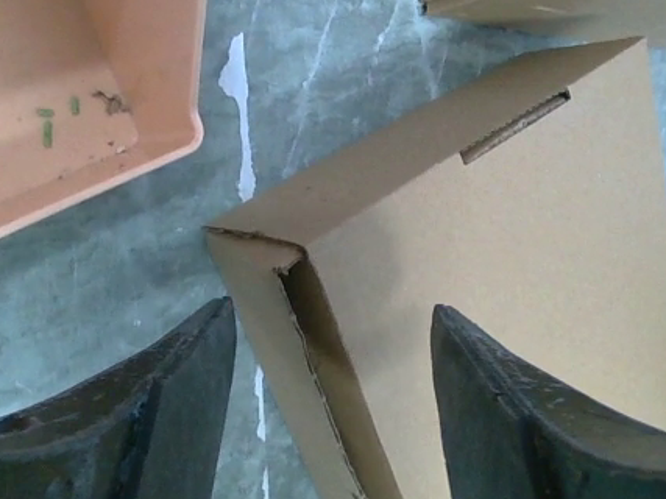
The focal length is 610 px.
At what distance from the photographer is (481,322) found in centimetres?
19.4

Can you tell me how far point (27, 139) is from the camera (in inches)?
6.47

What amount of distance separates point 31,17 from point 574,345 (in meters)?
0.209

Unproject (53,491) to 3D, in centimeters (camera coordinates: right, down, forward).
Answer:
(-2.8, 2.4, 6.1)

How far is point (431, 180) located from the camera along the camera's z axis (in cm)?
17.5

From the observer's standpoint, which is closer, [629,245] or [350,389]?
[350,389]

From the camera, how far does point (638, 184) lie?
244mm

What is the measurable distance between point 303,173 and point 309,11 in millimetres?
58

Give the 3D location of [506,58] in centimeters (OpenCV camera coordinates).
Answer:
(8.1, -8.9, 28.1)

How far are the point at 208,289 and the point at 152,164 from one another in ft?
0.221

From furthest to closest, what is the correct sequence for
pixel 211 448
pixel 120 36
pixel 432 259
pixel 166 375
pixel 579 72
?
pixel 579 72 → pixel 432 259 → pixel 120 36 → pixel 211 448 → pixel 166 375

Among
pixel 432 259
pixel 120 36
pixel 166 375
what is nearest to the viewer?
pixel 166 375

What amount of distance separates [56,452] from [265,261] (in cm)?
10.2

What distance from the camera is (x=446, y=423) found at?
12.9 cm

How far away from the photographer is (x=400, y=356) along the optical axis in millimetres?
174

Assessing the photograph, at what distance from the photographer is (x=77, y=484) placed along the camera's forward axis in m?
0.066

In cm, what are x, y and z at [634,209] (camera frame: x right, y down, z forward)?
(12.2, -1.6, 24.4)

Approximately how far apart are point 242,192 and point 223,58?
4.4 centimetres

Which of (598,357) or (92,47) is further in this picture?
(598,357)

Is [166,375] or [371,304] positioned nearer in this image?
[166,375]

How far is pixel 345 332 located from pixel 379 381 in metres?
0.020

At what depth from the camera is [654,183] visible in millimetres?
251

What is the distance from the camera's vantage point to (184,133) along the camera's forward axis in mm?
155
